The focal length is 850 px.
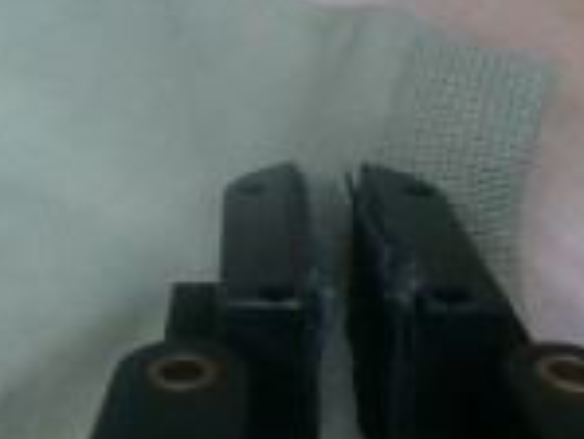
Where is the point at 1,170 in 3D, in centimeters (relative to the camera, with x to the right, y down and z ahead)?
(-3.3, -0.6, 9.6)

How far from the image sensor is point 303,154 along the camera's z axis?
100 millimetres

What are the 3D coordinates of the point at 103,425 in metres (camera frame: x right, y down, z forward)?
(-0.015, 0.016, 0.066)

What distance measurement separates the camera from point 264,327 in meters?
0.077

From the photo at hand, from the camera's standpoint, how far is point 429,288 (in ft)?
0.255

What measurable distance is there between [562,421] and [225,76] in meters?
0.055

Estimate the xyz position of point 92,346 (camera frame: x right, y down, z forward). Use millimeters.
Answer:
(-22, 14, 93)

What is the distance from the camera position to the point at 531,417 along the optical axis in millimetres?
68

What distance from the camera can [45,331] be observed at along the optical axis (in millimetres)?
92

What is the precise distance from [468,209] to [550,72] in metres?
0.032

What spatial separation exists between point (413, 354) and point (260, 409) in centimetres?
1.5

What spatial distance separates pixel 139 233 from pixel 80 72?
0.068 feet

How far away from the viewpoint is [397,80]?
101mm

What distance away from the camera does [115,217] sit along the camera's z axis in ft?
0.314

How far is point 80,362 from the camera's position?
0.303 ft

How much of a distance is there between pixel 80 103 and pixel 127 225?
0.016m

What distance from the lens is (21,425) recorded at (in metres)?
0.090
